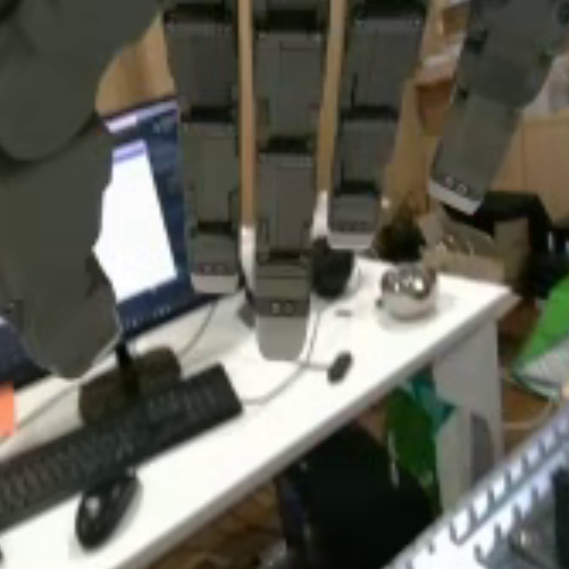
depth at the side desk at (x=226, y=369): 90 centimeters
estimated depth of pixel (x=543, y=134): 281 centimeters
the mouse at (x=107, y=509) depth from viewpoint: 60 centimeters
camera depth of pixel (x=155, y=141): 92 centimeters
